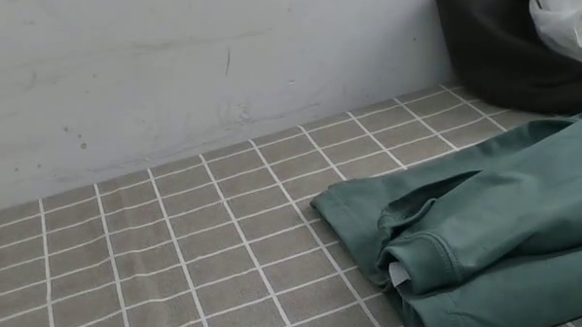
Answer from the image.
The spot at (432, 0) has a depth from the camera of 82.5cm.
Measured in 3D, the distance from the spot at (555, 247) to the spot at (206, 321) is 23.0cm.
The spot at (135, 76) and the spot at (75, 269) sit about 19.3cm from each other.
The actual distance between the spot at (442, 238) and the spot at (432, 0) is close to 37.8cm.
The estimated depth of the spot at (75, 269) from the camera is 67.7cm.
